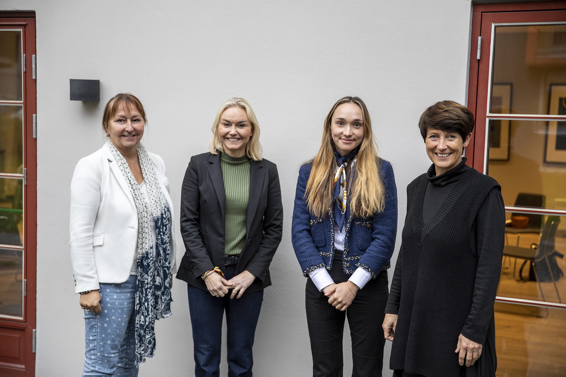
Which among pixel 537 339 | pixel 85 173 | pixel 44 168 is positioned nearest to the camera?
pixel 85 173

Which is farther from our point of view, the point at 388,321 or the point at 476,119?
the point at 476,119

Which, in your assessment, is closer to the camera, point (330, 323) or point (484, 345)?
point (484, 345)

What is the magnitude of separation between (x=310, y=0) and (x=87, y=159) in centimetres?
156

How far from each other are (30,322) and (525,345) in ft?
10.5

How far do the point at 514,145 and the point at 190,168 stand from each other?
1786mm

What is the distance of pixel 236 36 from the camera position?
113 inches

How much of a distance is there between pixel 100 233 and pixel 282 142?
120 centimetres

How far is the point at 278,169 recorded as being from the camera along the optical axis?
2896 mm

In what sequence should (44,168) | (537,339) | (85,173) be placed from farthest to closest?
(44,168) → (537,339) → (85,173)

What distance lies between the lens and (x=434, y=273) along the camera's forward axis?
1.71 meters

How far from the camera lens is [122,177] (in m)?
2.22

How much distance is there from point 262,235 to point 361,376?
850 millimetres

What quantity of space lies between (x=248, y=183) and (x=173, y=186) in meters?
0.80

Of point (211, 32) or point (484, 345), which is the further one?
point (211, 32)

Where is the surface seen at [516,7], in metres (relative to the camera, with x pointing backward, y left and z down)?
(-2.52, -1.26, -0.98)

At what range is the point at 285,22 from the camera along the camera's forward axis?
279 centimetres

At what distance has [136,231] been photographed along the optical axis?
7.18ft

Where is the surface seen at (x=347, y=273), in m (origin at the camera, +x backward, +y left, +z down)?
(-2.16, -0.30, 0.40)

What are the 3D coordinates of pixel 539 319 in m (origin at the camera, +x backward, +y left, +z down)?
(-2.59, -1.43, 0.73)

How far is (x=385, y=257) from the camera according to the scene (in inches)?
84.8

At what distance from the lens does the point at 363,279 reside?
6.95 ft

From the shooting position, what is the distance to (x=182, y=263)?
2506 mm
